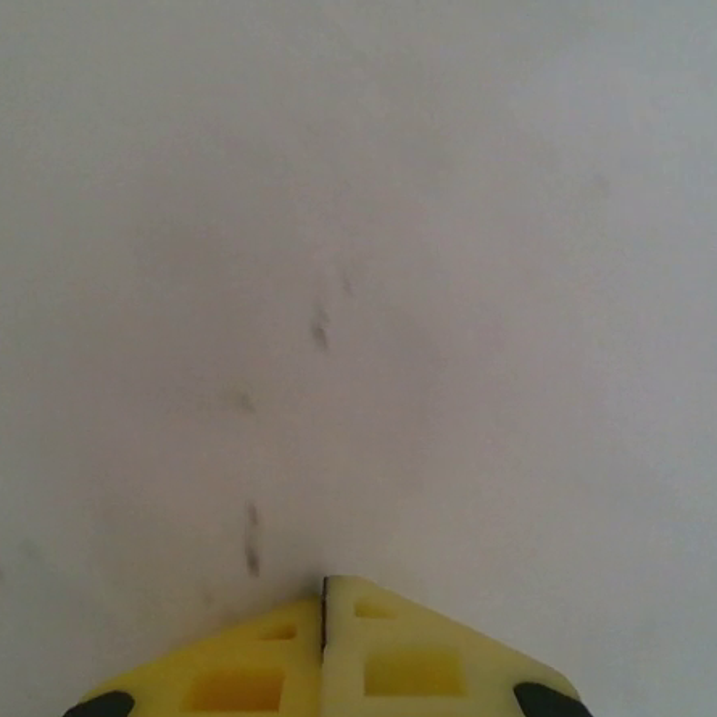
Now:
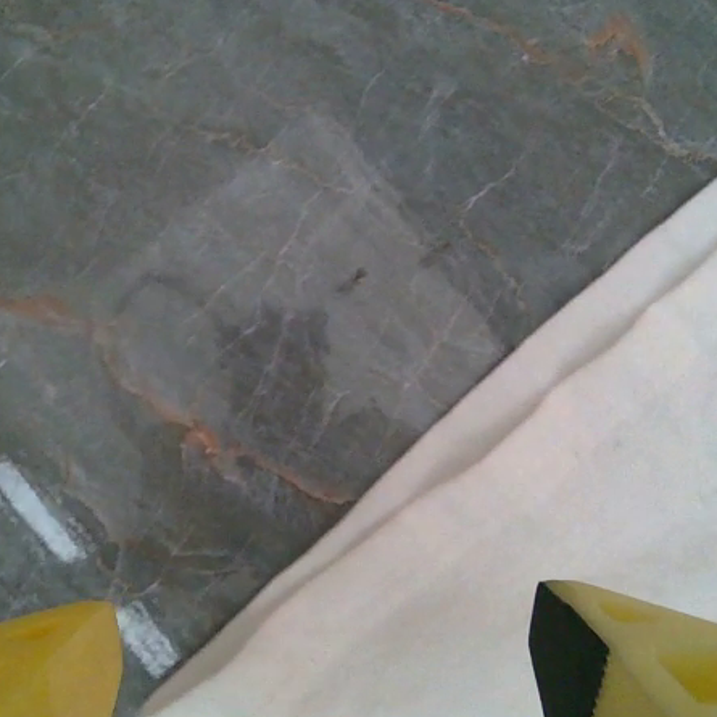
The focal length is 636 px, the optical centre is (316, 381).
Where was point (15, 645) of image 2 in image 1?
on the gripper
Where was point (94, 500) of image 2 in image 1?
out of view
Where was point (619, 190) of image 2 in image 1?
out of view
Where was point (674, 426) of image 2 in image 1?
out of view
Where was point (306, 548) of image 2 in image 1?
out of view
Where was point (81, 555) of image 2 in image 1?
out of view
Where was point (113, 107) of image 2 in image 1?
out of view
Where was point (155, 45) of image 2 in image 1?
out of view
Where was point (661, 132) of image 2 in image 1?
out of view
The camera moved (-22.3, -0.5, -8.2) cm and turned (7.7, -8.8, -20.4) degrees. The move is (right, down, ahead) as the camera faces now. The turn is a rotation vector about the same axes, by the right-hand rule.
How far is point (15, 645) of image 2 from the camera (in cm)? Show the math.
In image 1: it moves with the camera, so can't triangulate
Depth by eye ≈ 7.6 cm
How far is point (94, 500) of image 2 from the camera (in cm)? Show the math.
In image 1: out of view, so can't triangulate
Depth by eye ≈ 16.0 cm
